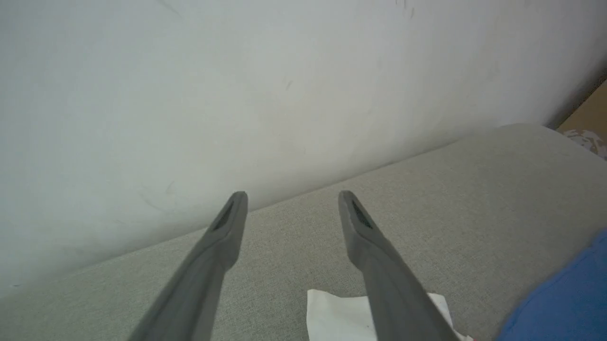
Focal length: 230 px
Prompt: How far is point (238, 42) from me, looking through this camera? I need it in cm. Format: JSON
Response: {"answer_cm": 26.1}

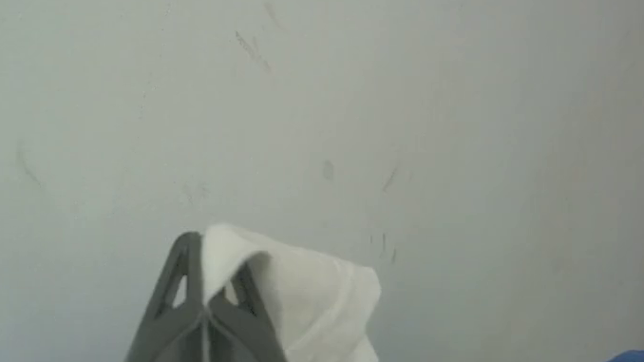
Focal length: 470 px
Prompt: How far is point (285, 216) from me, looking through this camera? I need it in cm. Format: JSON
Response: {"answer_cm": 35.2}

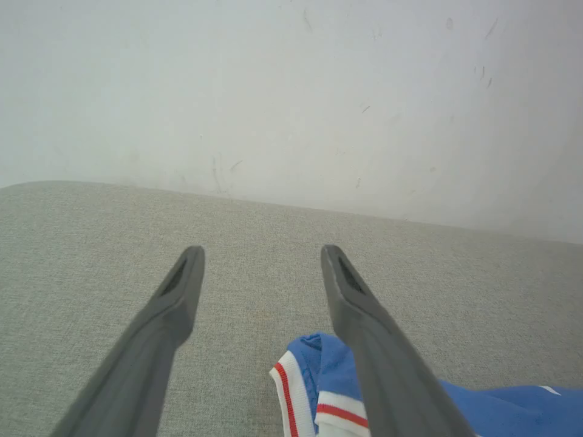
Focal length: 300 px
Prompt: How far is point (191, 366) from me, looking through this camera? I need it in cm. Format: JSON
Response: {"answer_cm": 19.4}

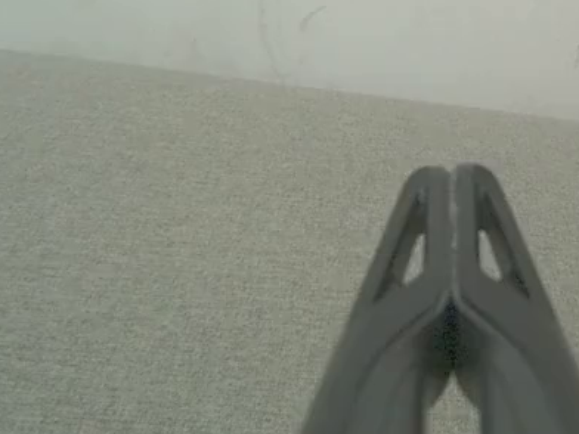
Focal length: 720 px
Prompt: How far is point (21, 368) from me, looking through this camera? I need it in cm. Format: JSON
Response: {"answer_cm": 28.5}

